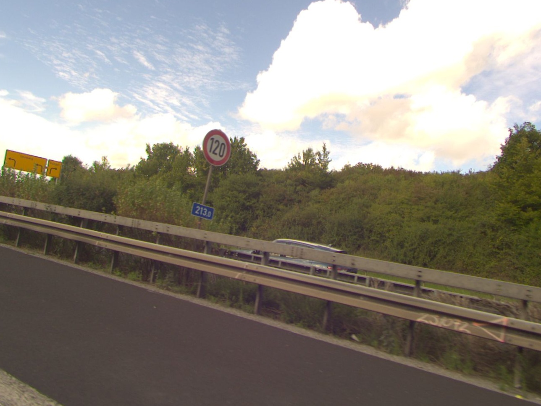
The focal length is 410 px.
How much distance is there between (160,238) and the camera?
28.6ft

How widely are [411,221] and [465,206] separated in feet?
14.7

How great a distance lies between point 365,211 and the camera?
3658 centimetres

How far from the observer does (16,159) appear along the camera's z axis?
204ft

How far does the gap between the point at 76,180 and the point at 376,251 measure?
1069 inches

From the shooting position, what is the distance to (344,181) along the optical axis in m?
45.2

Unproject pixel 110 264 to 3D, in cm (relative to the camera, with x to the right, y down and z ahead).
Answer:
(-370, 138, 962)

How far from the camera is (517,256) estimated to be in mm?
27553

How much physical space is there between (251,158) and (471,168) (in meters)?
24.9

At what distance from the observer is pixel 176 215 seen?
9179 millimetres

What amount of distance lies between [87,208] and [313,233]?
97.2 feet

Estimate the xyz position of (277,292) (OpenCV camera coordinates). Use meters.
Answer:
(0.15, 1.71, 8.15)

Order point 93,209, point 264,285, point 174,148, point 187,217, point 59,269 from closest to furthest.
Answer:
point 264,285, point 59,269, point 187,217, point 93,209, point 174,148

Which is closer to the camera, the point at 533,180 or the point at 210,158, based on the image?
the point at 210,158

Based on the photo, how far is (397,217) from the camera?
33.8 meters

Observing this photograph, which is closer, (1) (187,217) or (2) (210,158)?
(2) (210,158)

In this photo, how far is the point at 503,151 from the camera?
110 ft

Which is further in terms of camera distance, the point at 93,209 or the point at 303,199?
the point at 303,199

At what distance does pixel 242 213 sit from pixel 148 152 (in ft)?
106

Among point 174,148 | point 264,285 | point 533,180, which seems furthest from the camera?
point 174,148

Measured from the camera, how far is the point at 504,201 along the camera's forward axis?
28.1 m

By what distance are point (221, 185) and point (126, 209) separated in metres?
36.4

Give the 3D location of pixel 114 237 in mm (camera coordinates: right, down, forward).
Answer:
(-3340, 719, 8972)
